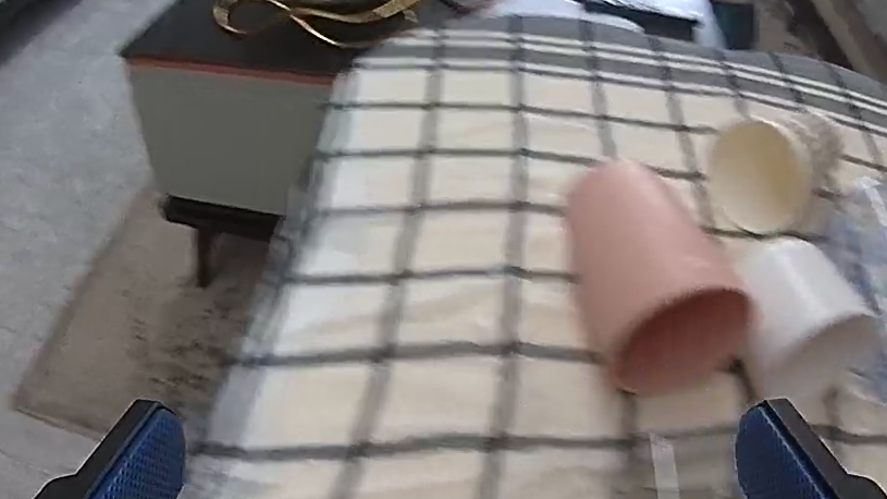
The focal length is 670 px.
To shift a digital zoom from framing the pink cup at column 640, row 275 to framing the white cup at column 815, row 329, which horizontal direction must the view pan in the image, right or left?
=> right
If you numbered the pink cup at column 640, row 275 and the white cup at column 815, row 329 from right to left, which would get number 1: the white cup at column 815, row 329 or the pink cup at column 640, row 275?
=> the white cup
